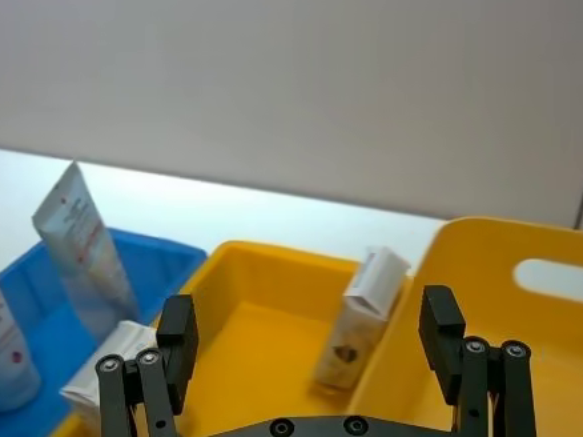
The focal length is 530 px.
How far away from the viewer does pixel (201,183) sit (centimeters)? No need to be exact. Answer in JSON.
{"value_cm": 72}

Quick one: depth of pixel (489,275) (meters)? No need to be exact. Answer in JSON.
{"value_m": 0.42}

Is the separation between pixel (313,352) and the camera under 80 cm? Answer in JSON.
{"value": true}

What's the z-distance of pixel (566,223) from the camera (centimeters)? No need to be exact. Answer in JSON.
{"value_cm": 55}

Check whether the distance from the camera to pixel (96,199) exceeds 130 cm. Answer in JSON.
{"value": false}

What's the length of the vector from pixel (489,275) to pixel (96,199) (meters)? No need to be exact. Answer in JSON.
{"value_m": 0.52}

